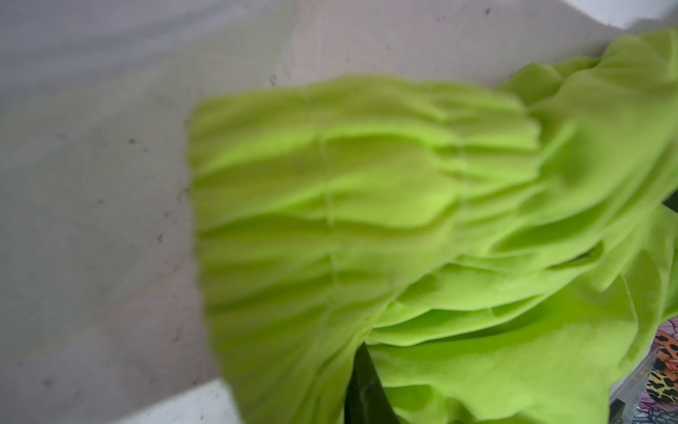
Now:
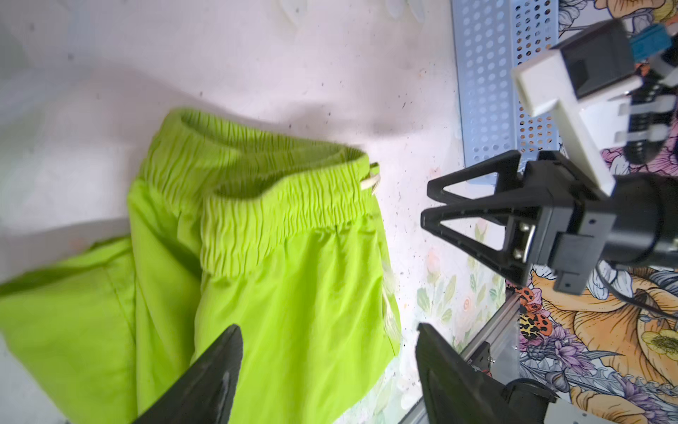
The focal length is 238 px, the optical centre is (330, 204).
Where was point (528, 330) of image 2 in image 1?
[659, 390]
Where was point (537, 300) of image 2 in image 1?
out of view
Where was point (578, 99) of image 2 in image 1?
out of view
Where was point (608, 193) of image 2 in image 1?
out of view
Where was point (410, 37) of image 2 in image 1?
out of view
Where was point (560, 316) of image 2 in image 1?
out of view
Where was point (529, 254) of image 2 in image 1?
out of view
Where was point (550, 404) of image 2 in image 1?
out of view
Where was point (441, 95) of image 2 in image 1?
out of view
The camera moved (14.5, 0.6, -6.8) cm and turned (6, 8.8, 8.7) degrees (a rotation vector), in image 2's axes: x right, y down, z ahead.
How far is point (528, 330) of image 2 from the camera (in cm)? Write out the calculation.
Match in image 1: (659, 390)
Lens distortion: small, but non-square pixels can throw off triangulation
Depth ≈ 66.4 cm
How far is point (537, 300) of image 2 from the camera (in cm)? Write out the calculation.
Match in image 1: out of view, so can't triangulate
Depth ≈ 63.1 cm
